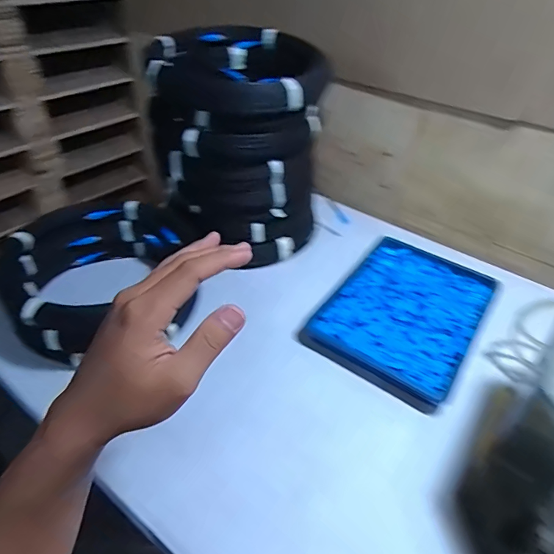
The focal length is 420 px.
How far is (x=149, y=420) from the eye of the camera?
10.67 inches

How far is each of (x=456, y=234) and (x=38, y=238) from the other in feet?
2.912

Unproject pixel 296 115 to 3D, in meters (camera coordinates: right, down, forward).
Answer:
(0.031, -0.256, 0.667)

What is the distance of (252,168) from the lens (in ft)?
2.410

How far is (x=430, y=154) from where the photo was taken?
97.2 cm

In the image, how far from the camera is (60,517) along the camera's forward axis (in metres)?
0.299

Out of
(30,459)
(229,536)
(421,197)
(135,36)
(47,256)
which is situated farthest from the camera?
(135,36)

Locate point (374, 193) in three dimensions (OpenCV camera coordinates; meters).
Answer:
(0.242, -0.206, 1.043)

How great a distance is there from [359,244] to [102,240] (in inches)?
19.43

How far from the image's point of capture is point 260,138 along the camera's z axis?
0.688m

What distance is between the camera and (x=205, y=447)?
0.519 metres

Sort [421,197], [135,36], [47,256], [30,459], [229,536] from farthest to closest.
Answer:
[135,36], [421,197], [47,256], [229,536], [30,459]

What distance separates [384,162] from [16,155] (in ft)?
3.422

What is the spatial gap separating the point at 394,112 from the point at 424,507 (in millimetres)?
780

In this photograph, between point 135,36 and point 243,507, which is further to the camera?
point 135,36

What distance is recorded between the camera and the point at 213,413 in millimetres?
540

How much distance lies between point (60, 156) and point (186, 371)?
1.344 meters

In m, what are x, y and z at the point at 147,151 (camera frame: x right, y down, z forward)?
(-0.501, -0.487, 1.639)

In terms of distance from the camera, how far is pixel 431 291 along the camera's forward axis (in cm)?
75.5

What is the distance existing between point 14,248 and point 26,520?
1.589ft

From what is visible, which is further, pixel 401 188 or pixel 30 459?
pixel 401 188

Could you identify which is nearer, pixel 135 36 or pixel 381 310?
pixel 381 310

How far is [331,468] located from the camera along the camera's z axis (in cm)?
53.9
